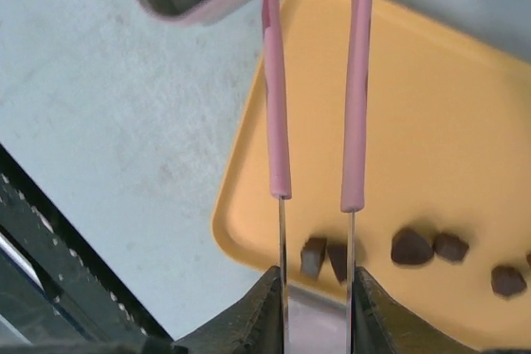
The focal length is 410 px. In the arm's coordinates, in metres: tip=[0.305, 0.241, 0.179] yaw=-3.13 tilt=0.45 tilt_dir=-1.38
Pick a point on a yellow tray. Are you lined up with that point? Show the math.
Yellow tray: pixel (505, 151)
Going straight down, the gripper lands at: (338, 147)
Error right in the image ≈ 0.122 m
Error up in the image ≈ -0.001 m
Image right, in the arm's axes = (cos(yaw), sin(yaw)) = (cos(-3.13), sin(-3.13)) = (-1.000, -0.012)
Image up, in the arm's axes = (-sin(yaw), cos(yaw)) = (0.012, -1.000)
Move = error right × image right + error up × image up = 0.122 × (-1.000, -0.012) + (-0.001) × (0.012, -1.000) = (-0.122, 0.000) m
Target = tip + move = (0.305, 0.241) + (-0.122, 0.000) = (0.183, 0.241) m
Length of the move = √((-0.122)² + 0.000²) = 0.122 m
Lined up (within 0.02 m)? 0.122 ≥ 0.02, so no
